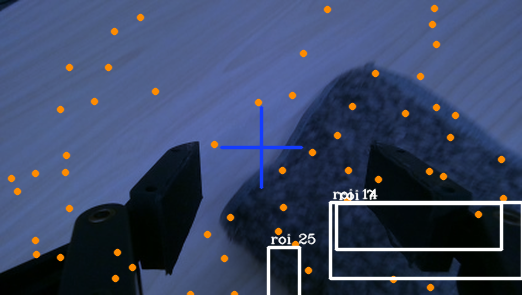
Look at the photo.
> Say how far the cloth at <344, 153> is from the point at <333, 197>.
2.7 centimeters
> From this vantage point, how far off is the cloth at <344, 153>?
15.4 centimeters
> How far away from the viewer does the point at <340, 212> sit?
14.3 centimeters
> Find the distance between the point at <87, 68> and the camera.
19.0 centimeters
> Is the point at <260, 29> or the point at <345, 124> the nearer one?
the point at <345, 124>
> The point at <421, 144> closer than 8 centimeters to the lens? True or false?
false
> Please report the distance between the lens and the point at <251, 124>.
16.5 centimeters
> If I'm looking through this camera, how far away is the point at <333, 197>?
14.6 centimeters
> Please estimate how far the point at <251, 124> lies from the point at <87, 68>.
12.9 centimeters
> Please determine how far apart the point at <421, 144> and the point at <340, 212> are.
6.2 centimeters
